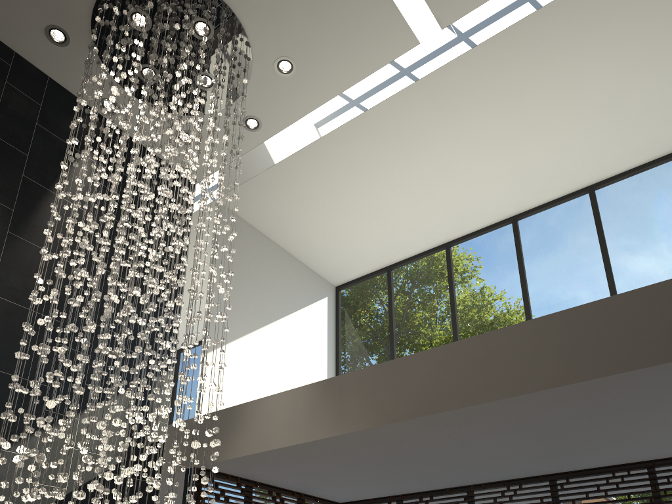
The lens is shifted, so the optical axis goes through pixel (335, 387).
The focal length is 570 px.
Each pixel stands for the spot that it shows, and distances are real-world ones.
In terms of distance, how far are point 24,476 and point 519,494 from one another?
4.38 m

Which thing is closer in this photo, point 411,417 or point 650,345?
point 650,345

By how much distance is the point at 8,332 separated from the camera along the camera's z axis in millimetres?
4209

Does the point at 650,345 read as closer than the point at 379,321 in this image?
Yes

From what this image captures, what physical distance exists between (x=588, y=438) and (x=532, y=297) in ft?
7.69

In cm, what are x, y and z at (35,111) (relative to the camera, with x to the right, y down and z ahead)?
(-255, -235, 481)

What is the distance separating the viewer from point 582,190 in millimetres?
6304

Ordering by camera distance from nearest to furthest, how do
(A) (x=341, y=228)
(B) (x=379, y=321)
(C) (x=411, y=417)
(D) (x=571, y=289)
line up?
(C) (x=411, y=417) → (D) (x=571, y=289) → (A) (x=341, y=228) → (B) (x=379, y=321)

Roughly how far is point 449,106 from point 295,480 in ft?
12.8

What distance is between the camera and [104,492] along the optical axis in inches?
114

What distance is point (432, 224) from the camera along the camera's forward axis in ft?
22.6

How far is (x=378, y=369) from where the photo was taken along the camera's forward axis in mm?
4309

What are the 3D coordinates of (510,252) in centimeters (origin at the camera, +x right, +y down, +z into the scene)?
(205, -158, 664)

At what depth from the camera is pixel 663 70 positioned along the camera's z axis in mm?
4953

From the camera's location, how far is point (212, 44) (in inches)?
186

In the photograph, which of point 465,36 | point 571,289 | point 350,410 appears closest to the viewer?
point 350,410

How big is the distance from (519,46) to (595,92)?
0.95 meters

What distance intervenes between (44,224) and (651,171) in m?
5.90

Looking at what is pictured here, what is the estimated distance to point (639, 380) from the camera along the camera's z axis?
3342 millimetres

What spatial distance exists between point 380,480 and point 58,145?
4287 millimetres

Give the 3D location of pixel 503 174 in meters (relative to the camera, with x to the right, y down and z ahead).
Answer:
(1.81, -2.30, 6.12)

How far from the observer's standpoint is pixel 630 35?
465 cm
